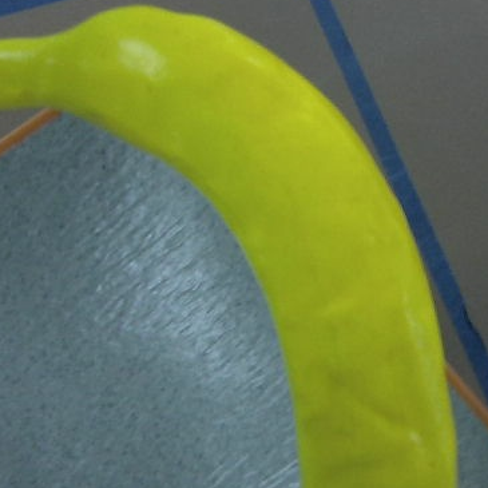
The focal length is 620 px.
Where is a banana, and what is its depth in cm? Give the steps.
Pixel: (175, 83)
Opposite edges: (80, 24), (455, 472)
Size in pixels = √((455 - 80)² + (472 - 24)²) = 584 px
Physical size ≈ 12.7 cm
Depth = focal length × physical size / size in pixels = 620 × 12.7 / 584 = 13.5 cm
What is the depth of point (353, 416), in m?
0.121
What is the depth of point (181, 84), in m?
0.130
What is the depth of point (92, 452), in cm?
22.6
